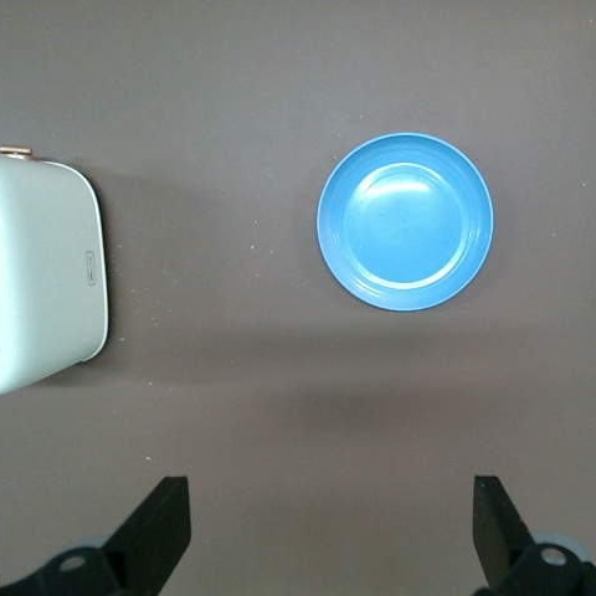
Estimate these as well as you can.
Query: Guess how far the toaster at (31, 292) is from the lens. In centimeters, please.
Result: 43.8
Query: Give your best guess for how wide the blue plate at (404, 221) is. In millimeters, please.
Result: 200
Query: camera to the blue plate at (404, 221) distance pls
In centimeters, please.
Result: 56.1
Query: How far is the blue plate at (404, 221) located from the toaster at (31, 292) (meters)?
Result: 0.382
